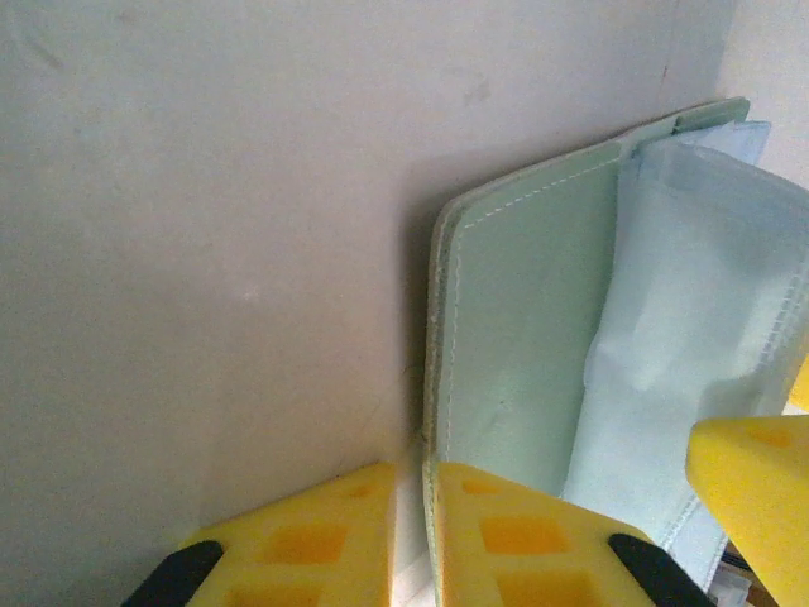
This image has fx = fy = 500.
The gap between the jaw tips and the cover at column 518, row 342 is about 1.4 inches.
